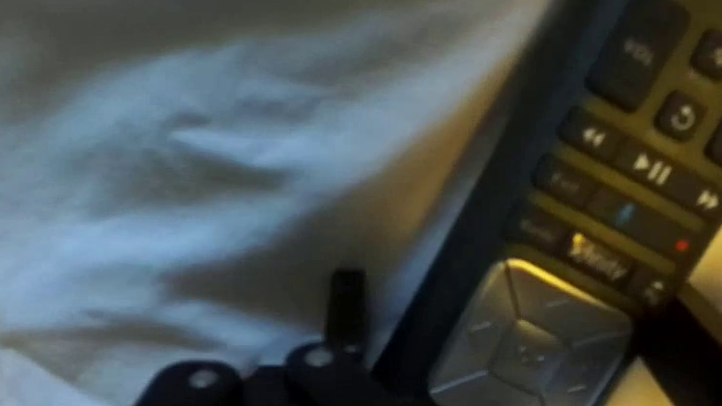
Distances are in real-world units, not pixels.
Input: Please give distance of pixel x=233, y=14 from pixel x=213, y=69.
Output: About 0.5 in, straight-line.
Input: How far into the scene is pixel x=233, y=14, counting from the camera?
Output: Roughly 5.9 in from the viewpoint.
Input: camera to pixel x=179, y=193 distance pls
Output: I'd estimate 6.1 in.
